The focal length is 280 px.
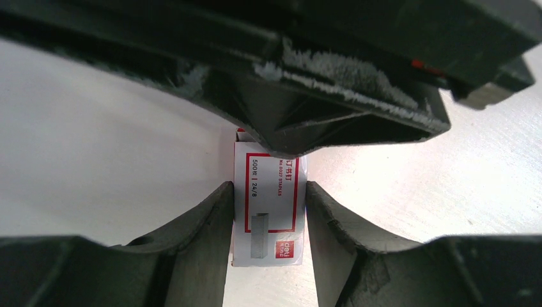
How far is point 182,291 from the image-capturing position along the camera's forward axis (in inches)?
2.49

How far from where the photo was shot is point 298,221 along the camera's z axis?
0.475 ft

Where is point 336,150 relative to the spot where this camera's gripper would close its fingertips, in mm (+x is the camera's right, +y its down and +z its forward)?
(38, -20, 6)

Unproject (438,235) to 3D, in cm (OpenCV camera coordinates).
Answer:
(10.5, 5.0, 17.3)

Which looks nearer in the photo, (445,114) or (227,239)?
(445,114)

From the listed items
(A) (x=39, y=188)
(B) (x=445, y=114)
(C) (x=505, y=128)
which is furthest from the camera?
(C) (x=505, y=128)

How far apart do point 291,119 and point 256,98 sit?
15mm

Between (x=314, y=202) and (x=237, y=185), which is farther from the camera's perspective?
(x=237, y=185)

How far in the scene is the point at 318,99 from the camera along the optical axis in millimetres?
77

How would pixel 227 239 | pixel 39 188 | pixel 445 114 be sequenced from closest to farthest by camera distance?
pixel 445 114
pixel 227 239
pixel 39 188

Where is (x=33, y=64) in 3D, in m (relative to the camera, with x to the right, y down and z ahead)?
(-0.115, -0.044, 0.131)

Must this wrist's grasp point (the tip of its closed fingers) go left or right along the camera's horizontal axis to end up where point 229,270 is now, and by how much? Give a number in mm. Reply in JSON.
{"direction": "left", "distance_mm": 23}

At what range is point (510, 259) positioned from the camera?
0.033m

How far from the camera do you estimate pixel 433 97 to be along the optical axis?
6.5cm

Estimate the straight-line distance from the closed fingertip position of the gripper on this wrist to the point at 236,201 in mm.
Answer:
21

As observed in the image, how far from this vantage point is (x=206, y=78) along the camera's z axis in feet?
0.202

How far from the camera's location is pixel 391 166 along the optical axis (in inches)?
6.34

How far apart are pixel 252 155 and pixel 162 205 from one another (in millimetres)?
59

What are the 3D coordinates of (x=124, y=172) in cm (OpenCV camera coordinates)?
(-7.8, 0.9, 14.4)

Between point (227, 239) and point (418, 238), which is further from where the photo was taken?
point (418, 238)

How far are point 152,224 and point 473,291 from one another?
15.1 centimetres

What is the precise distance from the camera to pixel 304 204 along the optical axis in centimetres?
14.4

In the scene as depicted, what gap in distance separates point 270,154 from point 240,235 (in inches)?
1.90

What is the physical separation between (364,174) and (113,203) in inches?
5.51

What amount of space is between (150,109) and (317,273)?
11.2 cm

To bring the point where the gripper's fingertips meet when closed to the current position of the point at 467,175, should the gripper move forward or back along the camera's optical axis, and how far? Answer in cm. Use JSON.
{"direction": "forward", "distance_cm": 1.9}

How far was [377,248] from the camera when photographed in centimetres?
6.1
